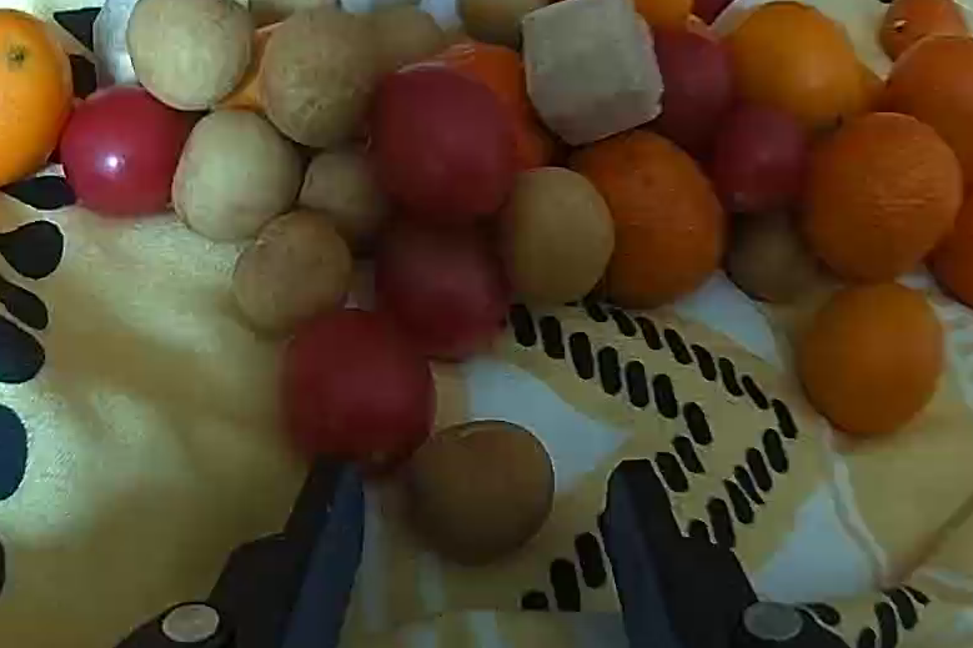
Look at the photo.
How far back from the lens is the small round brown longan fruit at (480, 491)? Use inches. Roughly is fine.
Depth: 4 in.
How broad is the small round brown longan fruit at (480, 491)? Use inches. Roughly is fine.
About 1 in across.
